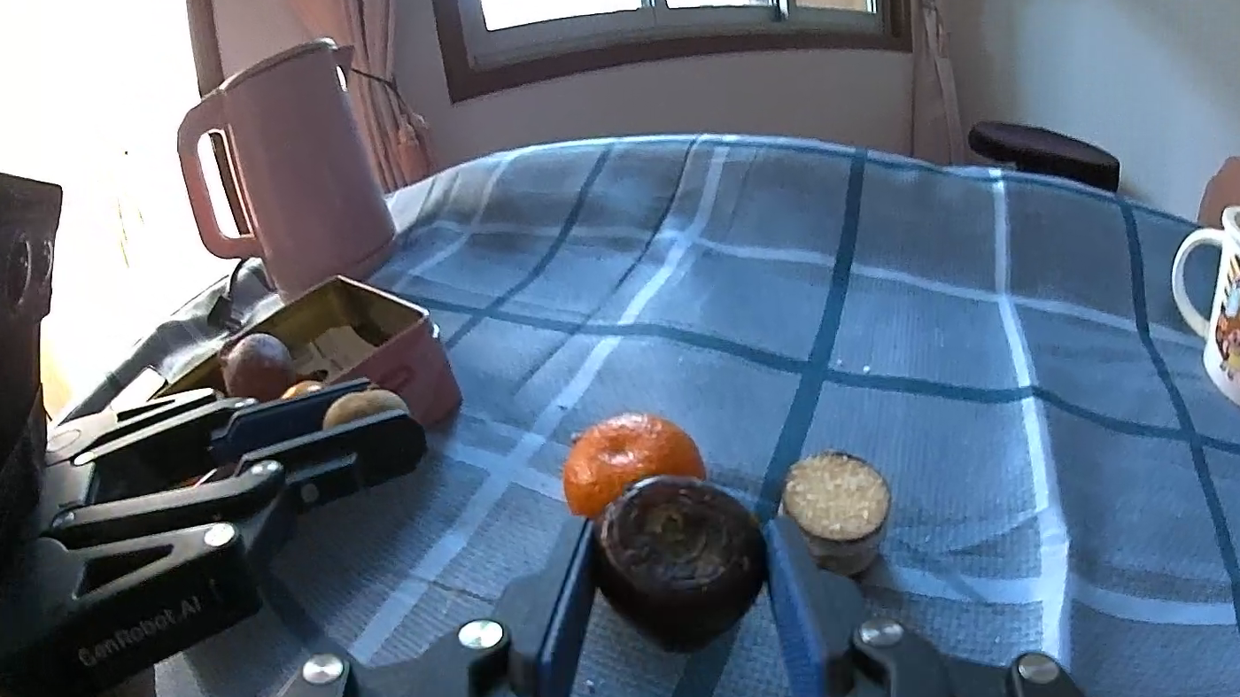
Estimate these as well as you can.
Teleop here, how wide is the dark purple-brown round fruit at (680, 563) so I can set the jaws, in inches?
1.4 in
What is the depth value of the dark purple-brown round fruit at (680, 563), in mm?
107 mm
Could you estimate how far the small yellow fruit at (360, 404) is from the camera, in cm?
13.5 cm
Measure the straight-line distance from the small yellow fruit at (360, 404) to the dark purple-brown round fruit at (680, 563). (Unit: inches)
3.9 in
